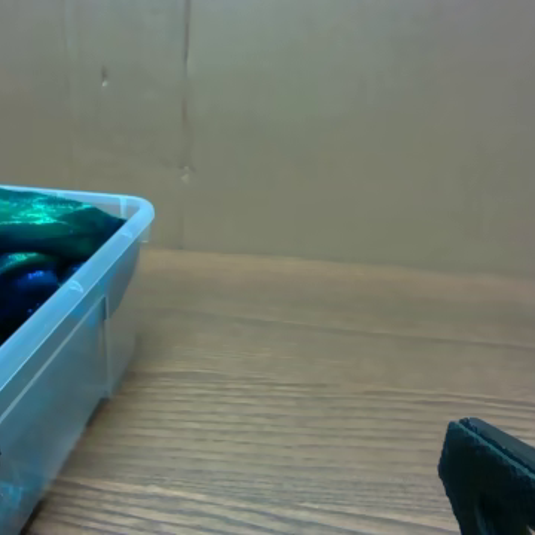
Query: Relative to my fingertips, how far to the side is the container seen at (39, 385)?
Result: About 3.6 inches left, I think.
Query: please estimate depth for the container
Result: That's 9.6 inches.
